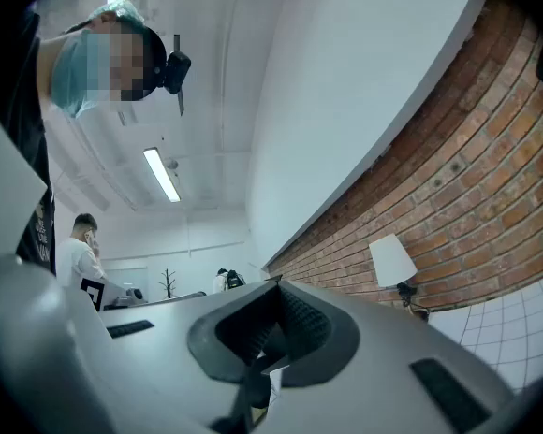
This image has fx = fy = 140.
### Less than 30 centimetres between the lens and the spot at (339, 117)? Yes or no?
No

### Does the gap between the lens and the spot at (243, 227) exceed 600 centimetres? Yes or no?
No

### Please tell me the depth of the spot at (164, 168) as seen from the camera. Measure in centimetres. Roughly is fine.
180 centimetres

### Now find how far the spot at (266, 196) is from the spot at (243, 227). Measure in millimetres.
1913 millimetres

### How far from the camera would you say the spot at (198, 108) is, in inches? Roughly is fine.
58 inches

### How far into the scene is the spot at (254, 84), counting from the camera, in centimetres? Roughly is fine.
136 centimetres

